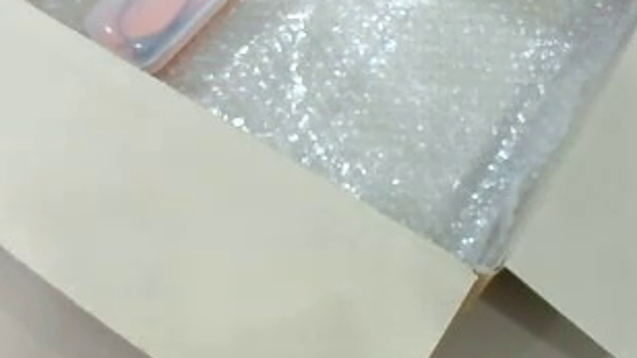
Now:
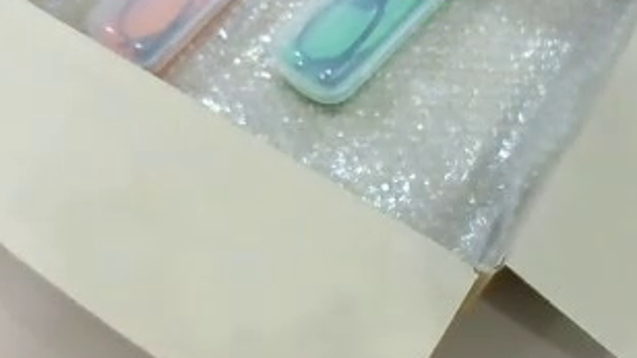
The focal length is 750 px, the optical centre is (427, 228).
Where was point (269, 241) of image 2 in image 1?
[268, 241]
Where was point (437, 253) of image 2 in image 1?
[436, 255]
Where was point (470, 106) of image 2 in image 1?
[470, 106]
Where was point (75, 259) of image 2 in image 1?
[73, 260]
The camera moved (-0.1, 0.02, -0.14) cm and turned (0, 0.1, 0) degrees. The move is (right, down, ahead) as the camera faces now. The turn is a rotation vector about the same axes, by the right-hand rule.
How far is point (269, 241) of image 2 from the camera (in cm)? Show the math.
Match in image 1: (268, 241)
Lens distortion: small
With the camera's turn undone = (268, 241) rotated by (0, -0.1, 0) degrees = (267, 241)
Disparity in x = 267 − 269 = -2 px, too small to triangulate
Depth by eye ≈ 35.4 cm
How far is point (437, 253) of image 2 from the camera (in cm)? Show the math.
Match in image 1: (436, 255)
Lens distortion: small
With the camera's turn undone = (436, 255) rotated by (0, -0.1, 0) degrees = (435, 255)
Disparity in x = 435 − 437 = -2 px, too small to triangulate
Depth by eye ≈ 34.1 cm
